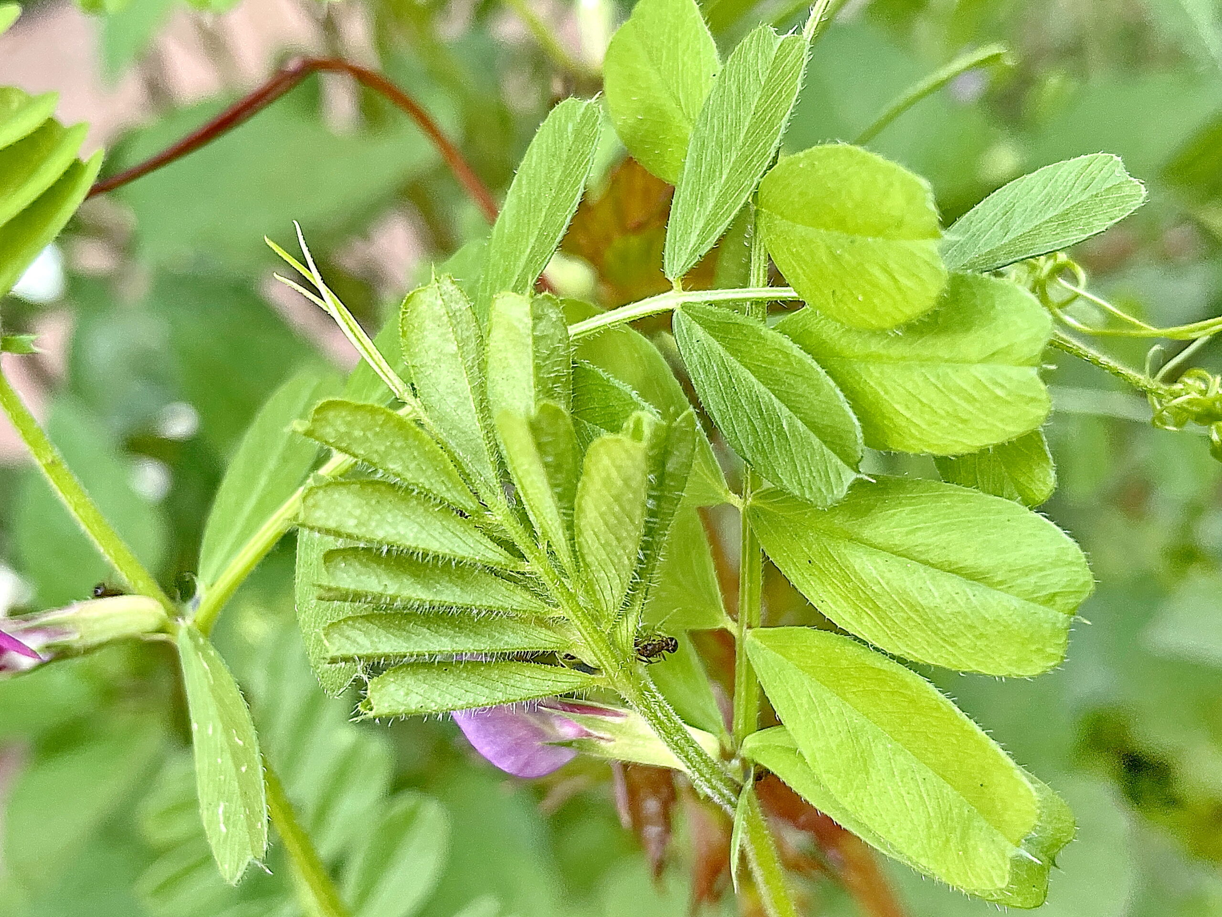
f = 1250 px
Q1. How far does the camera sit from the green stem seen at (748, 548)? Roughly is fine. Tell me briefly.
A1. Maybe 0.08 meters.

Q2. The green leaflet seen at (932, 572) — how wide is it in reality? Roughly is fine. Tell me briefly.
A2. My estimate is 0.01 meters.

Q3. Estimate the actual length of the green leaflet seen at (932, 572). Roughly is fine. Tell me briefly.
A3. I'd say 0.02 meters.

